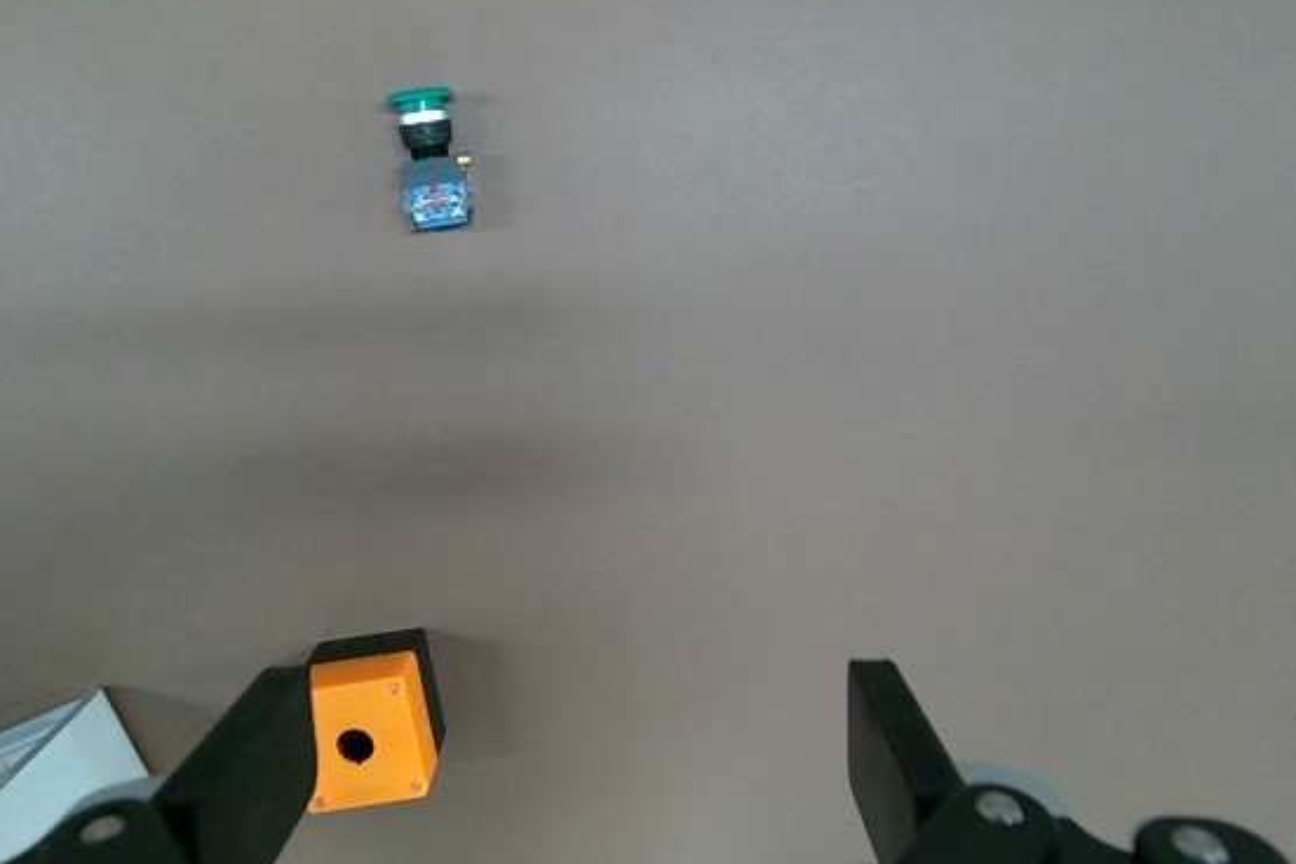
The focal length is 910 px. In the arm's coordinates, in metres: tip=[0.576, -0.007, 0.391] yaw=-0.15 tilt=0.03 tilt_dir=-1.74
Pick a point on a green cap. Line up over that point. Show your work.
Green cap: pixel (426, 97)
Where the gripper would land: (618, 355)
Offset right in the image ≈ -0.104 m
Offset up in the image ≈ 0.150 m
Image right, in the arm's axes = (cos(yaw), sin(yaw)) = (cos(-0.15), sin(-0.15)) = (0.989, -0.149)
Image up, in the arm's axes = (-sin(yaw), cos(yaw)) = (0.149, 0.989)
Move = offset right · image right + offset up · image up = -0.104 · (0.989, -0.149) + 0.150 · (0.149, 0.989) = (-0.081, 0.164) m
Goal = tip + move = (0.576, -0.007) + (-0.081, 0.164) = (0.495, 0.157) m
Length of the move = √((-0.081)² + 0.164²) = 0.183 m
Already lined up (within 0.02 m)? 0.183 ≥ 0.02, so no
